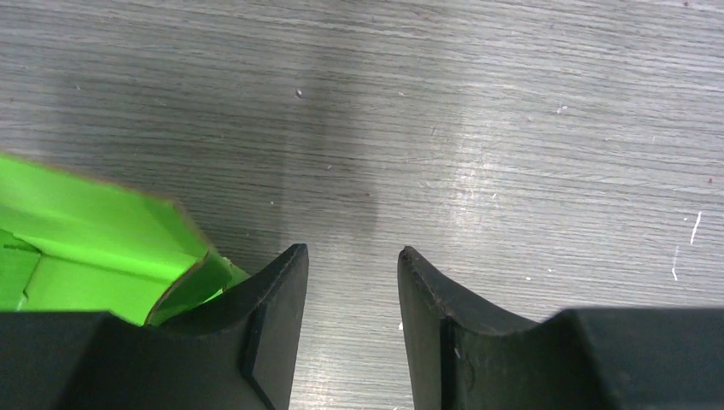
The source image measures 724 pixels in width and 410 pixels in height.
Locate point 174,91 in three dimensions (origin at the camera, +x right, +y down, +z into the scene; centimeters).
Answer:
(-8.0, -5.2, 16.0)

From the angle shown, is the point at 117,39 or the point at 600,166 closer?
the point at 117,39

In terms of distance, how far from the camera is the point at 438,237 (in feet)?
0.61

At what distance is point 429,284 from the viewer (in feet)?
0.33

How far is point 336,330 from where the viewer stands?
0.20 metres

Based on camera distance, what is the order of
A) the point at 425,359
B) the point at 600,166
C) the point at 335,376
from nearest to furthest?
the point at 425,359, the point at 600,166, the point at 335,376

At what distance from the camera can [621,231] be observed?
18.5 centimetres

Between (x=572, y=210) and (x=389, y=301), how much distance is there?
10.3 centimetres

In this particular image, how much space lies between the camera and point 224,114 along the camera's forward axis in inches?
6.45

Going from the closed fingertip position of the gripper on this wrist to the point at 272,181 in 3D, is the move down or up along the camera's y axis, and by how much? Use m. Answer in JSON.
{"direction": "up", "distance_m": 0.031}

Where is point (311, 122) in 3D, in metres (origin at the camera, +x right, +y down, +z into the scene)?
(-0.021, -0.039, 0.166)

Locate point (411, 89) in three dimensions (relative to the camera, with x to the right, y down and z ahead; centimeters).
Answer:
(2.4, -5.3, 16.1)

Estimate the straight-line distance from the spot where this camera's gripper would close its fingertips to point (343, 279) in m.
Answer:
0.05

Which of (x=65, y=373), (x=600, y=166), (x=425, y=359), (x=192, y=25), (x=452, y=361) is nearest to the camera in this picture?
(x=65, y=373)

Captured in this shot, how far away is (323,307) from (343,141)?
0.09 meters

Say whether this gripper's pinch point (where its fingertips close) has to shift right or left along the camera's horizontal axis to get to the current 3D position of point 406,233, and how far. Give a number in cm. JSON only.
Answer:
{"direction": "right", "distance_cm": 2.7}

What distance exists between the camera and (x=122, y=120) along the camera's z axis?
0.538ft

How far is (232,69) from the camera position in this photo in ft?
0.52

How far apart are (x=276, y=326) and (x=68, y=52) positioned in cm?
15.3

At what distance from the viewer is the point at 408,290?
0.382ft

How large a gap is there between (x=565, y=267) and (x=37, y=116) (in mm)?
263

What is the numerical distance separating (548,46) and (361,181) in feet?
0.33

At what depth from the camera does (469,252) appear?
18.8 centimetres

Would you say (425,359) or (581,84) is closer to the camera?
(425,359)

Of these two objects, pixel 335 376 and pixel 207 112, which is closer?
pixel 207 112

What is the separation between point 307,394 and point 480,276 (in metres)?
0.12

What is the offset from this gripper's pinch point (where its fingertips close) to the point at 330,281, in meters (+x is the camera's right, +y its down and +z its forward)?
(-0.011, 0.019, 0.043)
